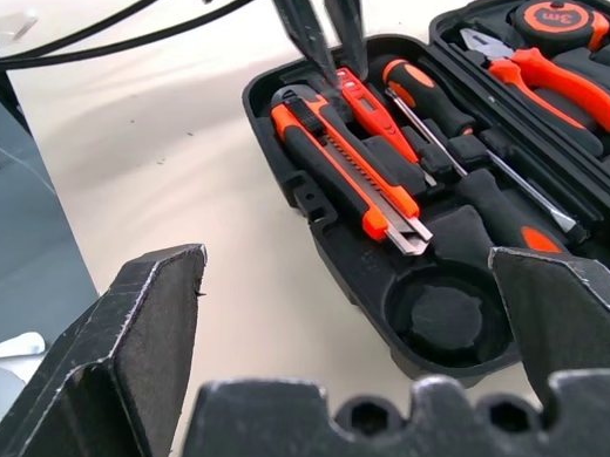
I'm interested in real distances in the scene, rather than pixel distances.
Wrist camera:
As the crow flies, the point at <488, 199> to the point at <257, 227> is 5 inches.
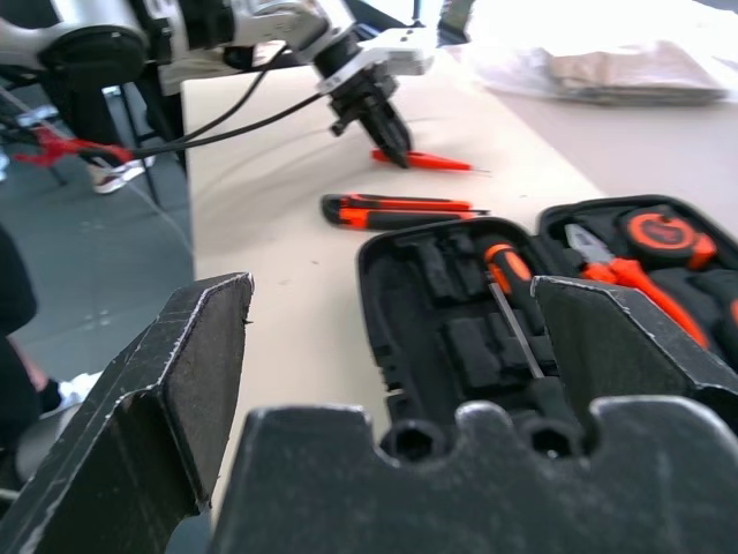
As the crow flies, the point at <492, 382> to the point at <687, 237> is 8 inches.
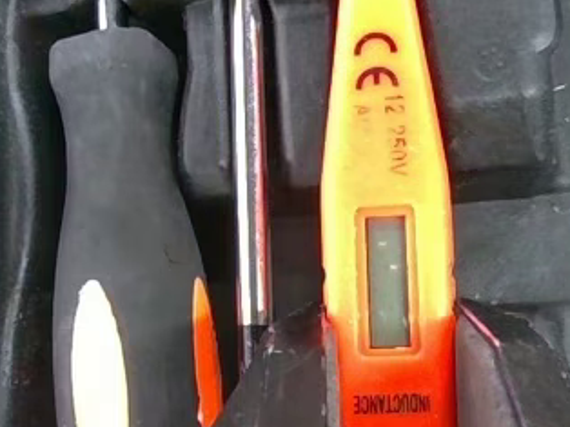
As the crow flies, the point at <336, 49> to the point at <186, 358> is 2 inches.
